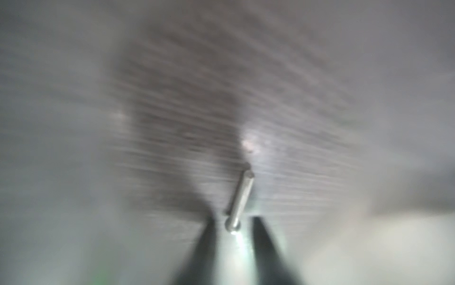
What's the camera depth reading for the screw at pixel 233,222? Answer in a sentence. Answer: The screw at pixel 233,222 appears at a camera distance of 4 in.
